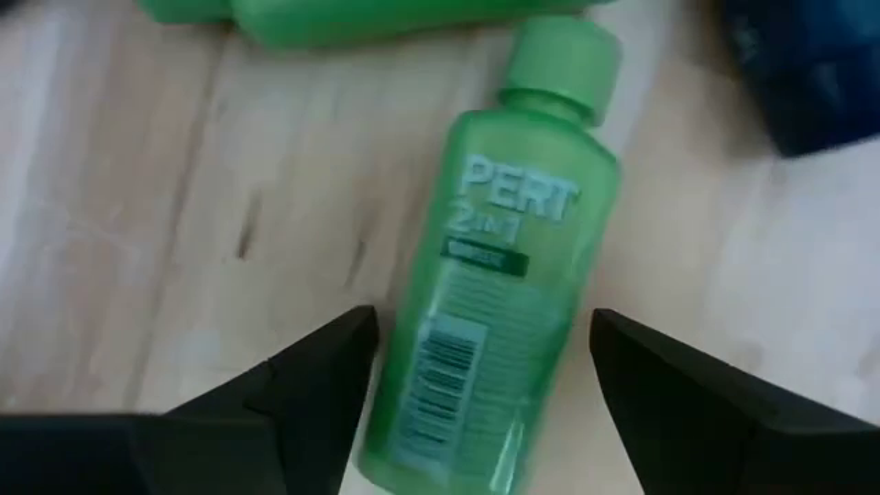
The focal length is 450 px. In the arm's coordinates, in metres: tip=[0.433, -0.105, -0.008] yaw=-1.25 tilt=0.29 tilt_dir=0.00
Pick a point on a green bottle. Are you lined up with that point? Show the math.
Green bottle: at (497, 275)
Where the gripper would land: (484, 325)
Error right in the image ≈ -0.003 m
Error up in the image ≈ 0.016 m
Image right, in the arm's axes = (cos(yaw), sin(yaw)) = (cos(-1.25), sin(-1.25)) = (0.315, -0.949)
Image up, in the arm's axes = (-sin(yaw), cos(yaw)) = (0.949, 0.315)
Move = error right · image right + error up · image up = -0.003 · (0.315, -0.949) + 0.016 · (0.949, 0.315) = (0.014, 0.008) m
Target = tip + move = (0.433, -0.105) + (0.014, 0.008) = (0.447, -0.097) m
Length of the move = √(0.014² + 0.008²) = 0.016 m
Lined up (within 0.02 m)? 0.016 < 0.02, so yes
